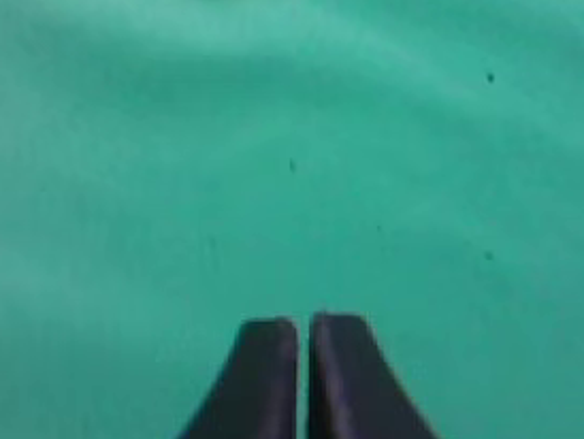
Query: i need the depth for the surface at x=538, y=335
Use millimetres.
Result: Depth: 242 millimetres.
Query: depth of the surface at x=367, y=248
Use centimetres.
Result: The depth is 23.6 centimetres.
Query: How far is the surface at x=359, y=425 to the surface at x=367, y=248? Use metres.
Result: The distance is about 0.143 metres.
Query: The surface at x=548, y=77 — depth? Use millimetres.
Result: The depth is 249 millimetres.
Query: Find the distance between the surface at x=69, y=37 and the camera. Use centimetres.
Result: I'd estimate 22.6 centimetres.
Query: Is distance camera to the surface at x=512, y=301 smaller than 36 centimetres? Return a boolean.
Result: true
